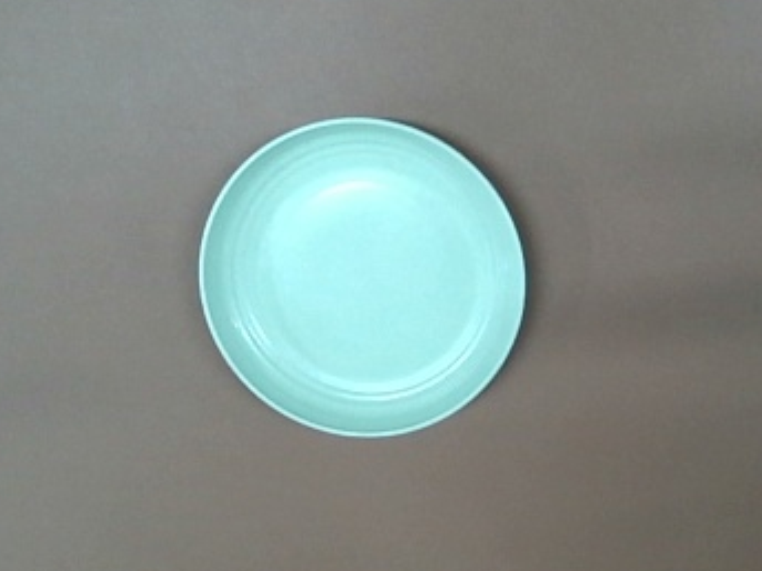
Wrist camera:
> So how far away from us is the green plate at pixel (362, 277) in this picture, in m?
It's about 0.544 meters away.
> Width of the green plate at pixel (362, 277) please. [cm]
20.1 centimeters wide.
